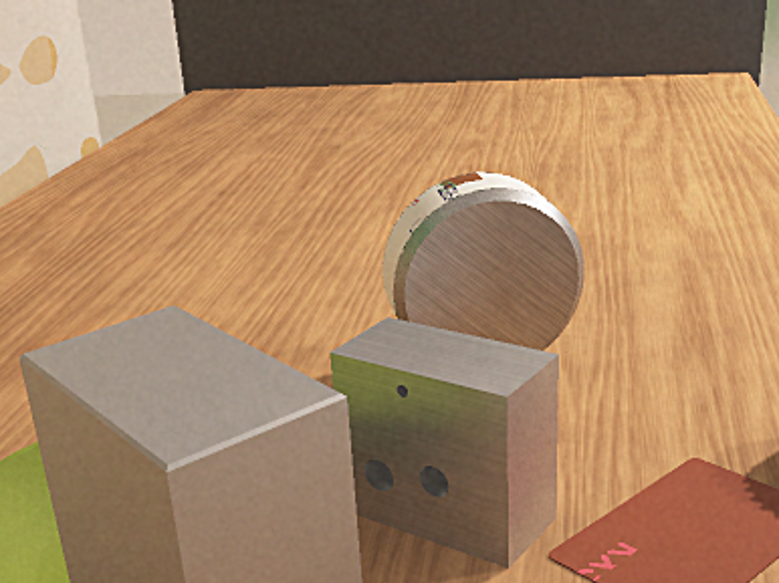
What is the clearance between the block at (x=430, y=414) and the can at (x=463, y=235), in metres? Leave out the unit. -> 0.068
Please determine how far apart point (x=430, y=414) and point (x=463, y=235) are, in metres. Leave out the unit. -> 0.125
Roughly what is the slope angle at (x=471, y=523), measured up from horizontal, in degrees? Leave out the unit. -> 90
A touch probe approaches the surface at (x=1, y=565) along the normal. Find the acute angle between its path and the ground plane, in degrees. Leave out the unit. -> 46
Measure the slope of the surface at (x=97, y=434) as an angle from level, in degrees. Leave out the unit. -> 89
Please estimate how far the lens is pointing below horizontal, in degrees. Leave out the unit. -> 21
